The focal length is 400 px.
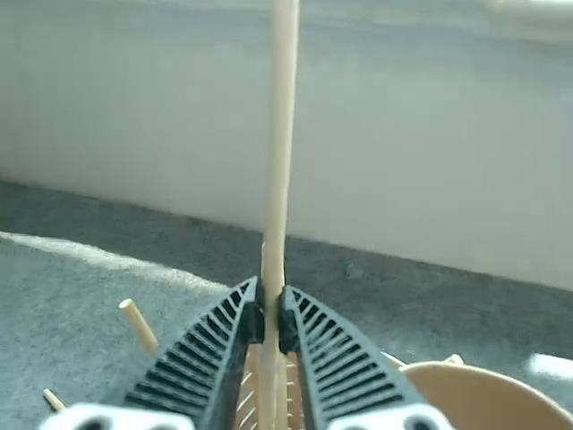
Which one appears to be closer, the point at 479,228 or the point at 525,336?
the point at 525,336

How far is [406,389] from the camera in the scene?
8.4 cm

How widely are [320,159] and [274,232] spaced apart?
1.008 feet

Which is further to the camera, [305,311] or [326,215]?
[326,215]

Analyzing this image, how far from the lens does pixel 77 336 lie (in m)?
0.350

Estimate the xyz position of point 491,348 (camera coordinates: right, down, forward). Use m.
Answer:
(0.170, 0.116, 0.354)

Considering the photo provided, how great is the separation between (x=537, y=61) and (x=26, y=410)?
467 mm

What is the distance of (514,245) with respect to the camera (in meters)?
0.411

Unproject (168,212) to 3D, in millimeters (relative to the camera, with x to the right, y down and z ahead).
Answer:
(-161, -4, 510)

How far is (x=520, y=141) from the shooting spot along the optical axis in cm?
35.6

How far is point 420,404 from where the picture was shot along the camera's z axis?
79mm

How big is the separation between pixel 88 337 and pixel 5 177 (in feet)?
1.144

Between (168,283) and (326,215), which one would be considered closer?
(168,283)

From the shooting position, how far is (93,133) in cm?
48.2

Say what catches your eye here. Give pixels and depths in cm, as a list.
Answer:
- pale wall (430,135): 37.5 cm

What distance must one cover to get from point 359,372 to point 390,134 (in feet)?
1.065

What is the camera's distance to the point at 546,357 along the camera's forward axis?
1.140ft

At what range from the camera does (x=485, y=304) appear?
39.9 centimetres
